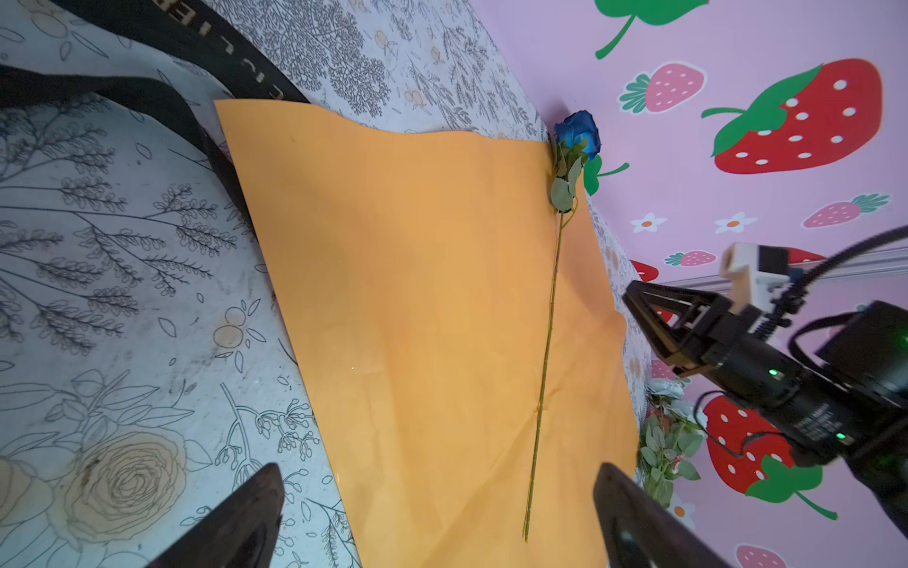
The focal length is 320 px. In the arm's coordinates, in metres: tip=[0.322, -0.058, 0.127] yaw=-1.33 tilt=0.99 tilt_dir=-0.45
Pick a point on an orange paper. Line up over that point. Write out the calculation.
Orange paper: at (408, 227)
Going straight down, the gripper lands at: (288, 434)
Error right in the image ~ 0.074 m
Error up in the image ~ 0.136 m
Image right, in the arm's axes = (cos(yaw), sin(yaw)) = (cos(-1.33), sin(-1.33)) = (0.238, -0.971)
Image up, in the arm's axes = (-sin(yaw), cos(yaw)) = (0.971, 0.238)
Move = error right * image right + error up * image up = 0.074 * (0.238, -0.971) + 0.136 * (0.971, 0.238) = (0.150, -0.039) m
Target = tip + move = (0.322, -0.058) + (0.150, -0.039) = (0.472, -0.097) m
Distance to move = sqrt(0.150**2 + (-0.039)**2) = 0.155 m
Lined up before moving (within 0.02 m)? 0.155 >= 0.02, so no
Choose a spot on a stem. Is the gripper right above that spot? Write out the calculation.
Stem: at (563, 214)
Going straight down, the gripper lands at: (288, 434)
Error right in the image ~ 0.341 m
Error up in the image ~ 0.240 m
Image right, in the arm's axes = (cos(yaw), sin(yaw)) = (cos(-1.33), sin(-1.33)) = (0.238, -0.971)
Image up, in the arm's axes = (-sin(yaw), cos(yaw)) = (0.971, 0.238)
Move = error right * image right + error up * image up = 0.341 * (0.238, -0.971) + 0.240 * (0.971, 0.238) = (0.314, -0.274) m
Target = tip + move = (0.322, -0.058) + (0.314, -0.274) = (0.636, -0.332) m
Distance to move = sqrt(0.314**2 + (-0.274)**2) = 0.417 m
Lined up (within 0.02 m)? 0.417 >= 0.02, so no
